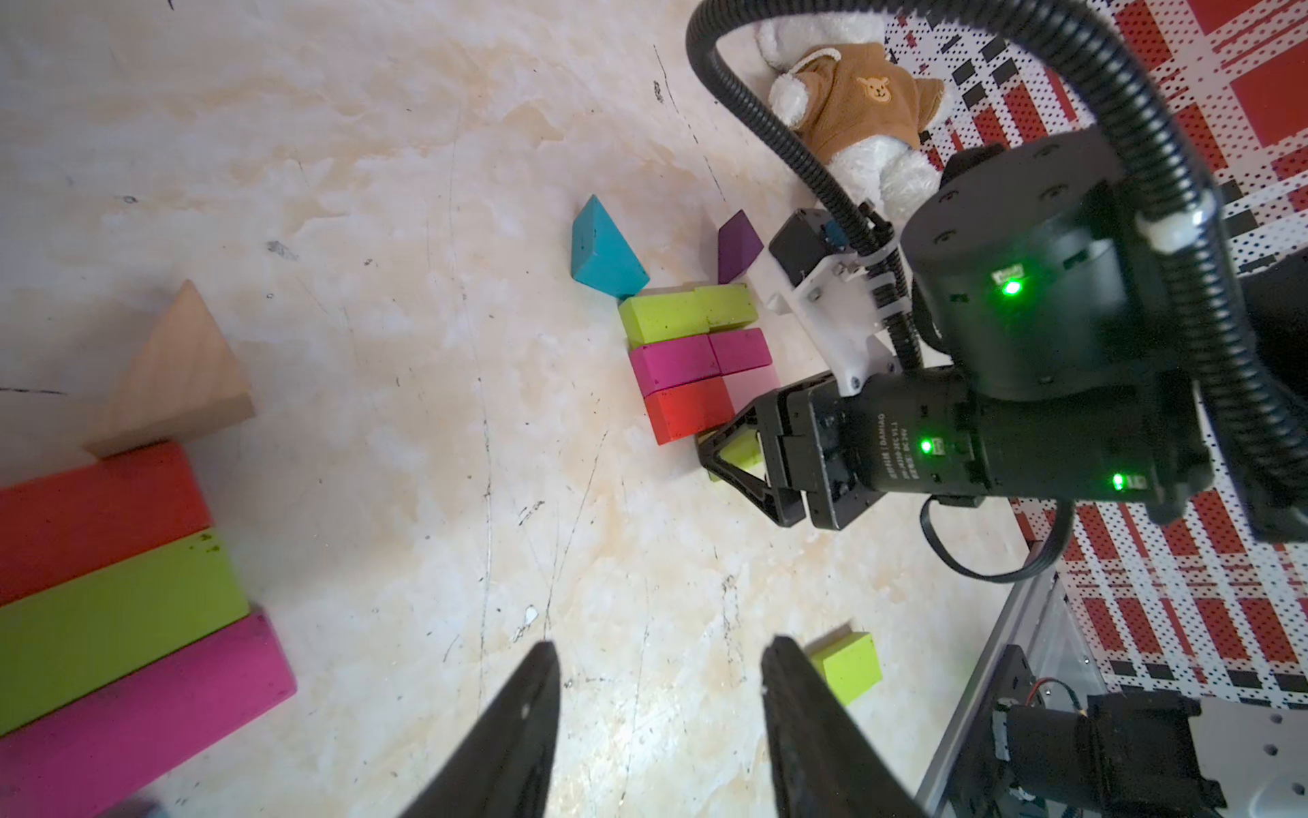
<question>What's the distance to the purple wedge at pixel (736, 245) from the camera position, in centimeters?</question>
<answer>That's 36.2 cm.</answer>
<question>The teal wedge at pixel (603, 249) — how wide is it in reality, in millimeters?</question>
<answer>The teal wedge at pixel (603, 249): about 37 mm.</answer>
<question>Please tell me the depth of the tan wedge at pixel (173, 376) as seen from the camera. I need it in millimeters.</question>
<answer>Roughly 145 mm from the viewpoint.</answer>
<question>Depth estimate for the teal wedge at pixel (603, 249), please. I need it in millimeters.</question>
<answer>About 266 mm from the camera.</answer>
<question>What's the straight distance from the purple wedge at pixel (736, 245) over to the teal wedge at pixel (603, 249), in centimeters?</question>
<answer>About 13.7 cm, straight-line.</answer>
